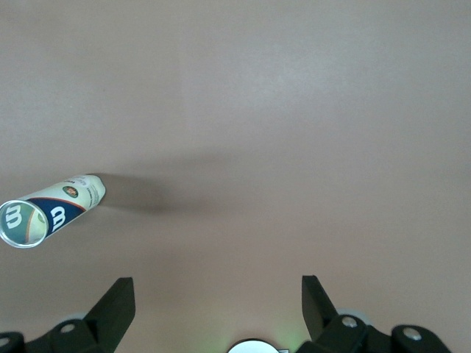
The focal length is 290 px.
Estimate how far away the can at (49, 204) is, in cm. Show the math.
Physical size ≈ 7.1 cm
Opposite edges: (44, 189), (59, 229)
Size in pixels = √((59 − 44)² + (229 − 189)²) = 43 px
Depth = focal length × physical size ÷ size in pixels = 290 × 7.1 ÷ 43 = 47.9 cm
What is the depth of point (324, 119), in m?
0.589
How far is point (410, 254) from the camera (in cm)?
65.6
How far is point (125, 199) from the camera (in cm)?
62.7
